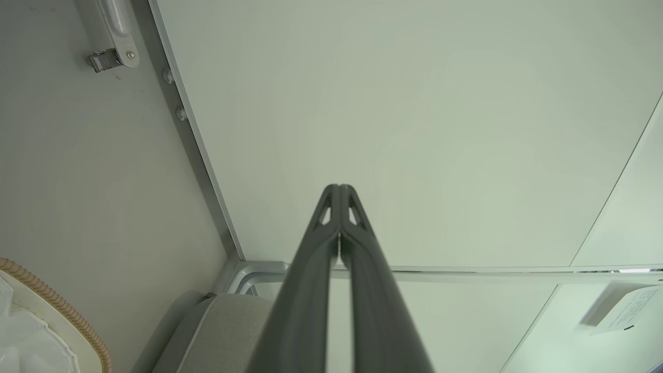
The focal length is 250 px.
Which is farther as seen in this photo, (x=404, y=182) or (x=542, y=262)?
(x=542, y=262)

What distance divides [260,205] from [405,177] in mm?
441

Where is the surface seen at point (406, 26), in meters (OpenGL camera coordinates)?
(0.149, 0.303, -0.498)

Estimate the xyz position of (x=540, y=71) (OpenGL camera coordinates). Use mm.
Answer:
(432, 220, -508)

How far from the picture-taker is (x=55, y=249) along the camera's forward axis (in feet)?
1.31

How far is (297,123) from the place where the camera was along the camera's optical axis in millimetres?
633

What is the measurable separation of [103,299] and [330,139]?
59.6cm

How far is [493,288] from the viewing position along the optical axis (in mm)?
850

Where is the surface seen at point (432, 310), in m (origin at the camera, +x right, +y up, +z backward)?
(0.380, -0.507, -0.946)

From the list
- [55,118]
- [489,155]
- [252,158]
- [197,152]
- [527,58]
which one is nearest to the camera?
[55,118]

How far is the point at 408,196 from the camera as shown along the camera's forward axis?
2.341ft

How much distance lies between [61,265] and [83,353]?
0.560 feet

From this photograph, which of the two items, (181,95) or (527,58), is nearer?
(527,58)

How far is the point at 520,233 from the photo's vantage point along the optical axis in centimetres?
73.4

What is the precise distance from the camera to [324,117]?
2.028ft

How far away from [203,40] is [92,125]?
0.28 m

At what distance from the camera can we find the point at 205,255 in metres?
0.82

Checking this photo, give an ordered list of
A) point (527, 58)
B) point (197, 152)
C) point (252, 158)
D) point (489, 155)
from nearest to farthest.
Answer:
point (527, 58) < point (489, 155) < point (252, 158) < point (197, 152)

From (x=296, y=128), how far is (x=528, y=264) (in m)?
0.85

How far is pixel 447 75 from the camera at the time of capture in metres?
0.54

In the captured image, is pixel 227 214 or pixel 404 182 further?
pixel 227 214

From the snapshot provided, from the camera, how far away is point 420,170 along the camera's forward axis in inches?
26.20

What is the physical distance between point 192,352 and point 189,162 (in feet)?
1.63
